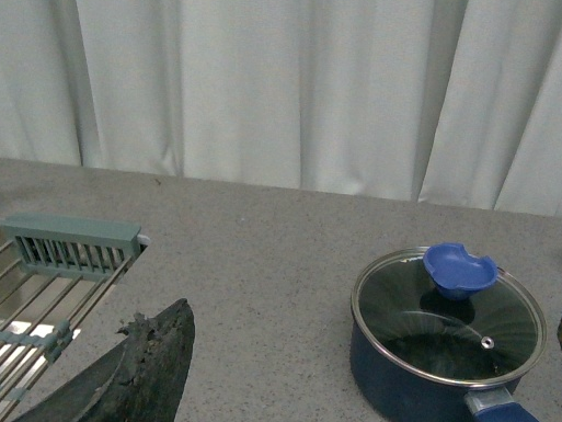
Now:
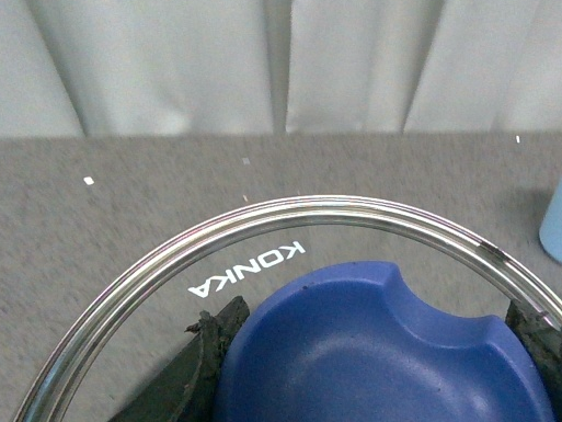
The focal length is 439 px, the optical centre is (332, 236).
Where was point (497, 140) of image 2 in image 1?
[558, 221]
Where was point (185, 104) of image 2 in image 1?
[363, 177]
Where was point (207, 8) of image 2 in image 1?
[391, 127]
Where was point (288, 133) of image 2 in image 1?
[419, 201]
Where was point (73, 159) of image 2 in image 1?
[297, 199]
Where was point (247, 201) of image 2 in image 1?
[395, 231]
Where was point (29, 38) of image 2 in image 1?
[295, 135]
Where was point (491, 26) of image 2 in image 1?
[552, 149]
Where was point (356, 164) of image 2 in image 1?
[461, 223]
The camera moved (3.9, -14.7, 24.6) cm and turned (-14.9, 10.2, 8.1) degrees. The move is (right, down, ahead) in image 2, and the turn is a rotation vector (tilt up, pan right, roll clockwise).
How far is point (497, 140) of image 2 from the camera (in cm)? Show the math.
In image 1: (558, 221)
Lens distortion: small
Corrected for the turn = (558, 221) rotated by (14.9, -10.2, -8.1) degrees = (463, 82)
Shift in y = 82 − 140 = -58 px
Pixels from centre = 82 − 236 = -154 px
Depth = (focal length × move down − pixels from centre × move ahead) / shift = (439 × (-14.7) − (-154) × 24.6) / (-58) = (-6453.3 − (-3788.4)) / (-58) = -2664.9 / (-58) = 45.9 cm
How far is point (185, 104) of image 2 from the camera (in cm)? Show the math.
In image 1: (363, 177)
Lens distortion: small
Corrected for the turn = (363, 177) rotated by (14.9, -10.2, -8.1) degrees = (266, 55)
Shift in x = 266 − 185 = 81 px
Pixels from centre = 266 − 332 = -66 px
Depth = (focal length × move right − pixels from centre × move ahead) / shift = (439 × 3.9 − (-66) × 24.6) / 81 = (1712.1 − (-1623.6)) / 81 = 3335.7 / 81 = 41.2 cm
